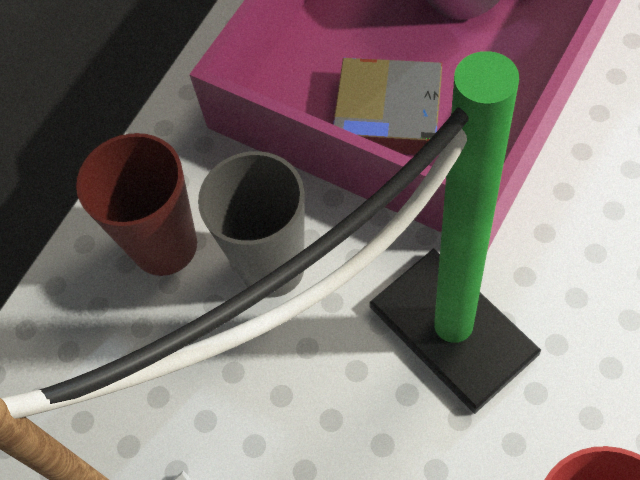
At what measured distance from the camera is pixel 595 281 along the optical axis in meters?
0.69

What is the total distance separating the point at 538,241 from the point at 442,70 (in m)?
0.18

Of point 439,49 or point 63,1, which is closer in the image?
point 439,49

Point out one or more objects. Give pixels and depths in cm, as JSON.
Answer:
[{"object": "cup", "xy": [255, 212], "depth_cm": 68.8}]

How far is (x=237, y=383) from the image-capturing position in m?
0.68

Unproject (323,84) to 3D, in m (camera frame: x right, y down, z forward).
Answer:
(0.003, -0.134, 0.788)

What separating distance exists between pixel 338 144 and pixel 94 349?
0.797 ft

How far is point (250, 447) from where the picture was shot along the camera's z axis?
2.144 feet

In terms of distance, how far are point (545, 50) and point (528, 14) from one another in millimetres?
42

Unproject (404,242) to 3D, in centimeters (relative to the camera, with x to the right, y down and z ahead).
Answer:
(6.6, 0.2, 71.7)

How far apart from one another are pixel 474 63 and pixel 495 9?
432 mm

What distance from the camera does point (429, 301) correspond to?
0.68 m

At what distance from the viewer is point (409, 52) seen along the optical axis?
0.80 metres

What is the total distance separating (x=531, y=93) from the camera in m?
0.77

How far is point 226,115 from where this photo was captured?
742 millimetres

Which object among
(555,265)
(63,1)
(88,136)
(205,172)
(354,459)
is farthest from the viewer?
(88,136)

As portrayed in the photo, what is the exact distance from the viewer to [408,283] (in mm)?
685

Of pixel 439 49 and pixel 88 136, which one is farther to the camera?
pixel 88 136
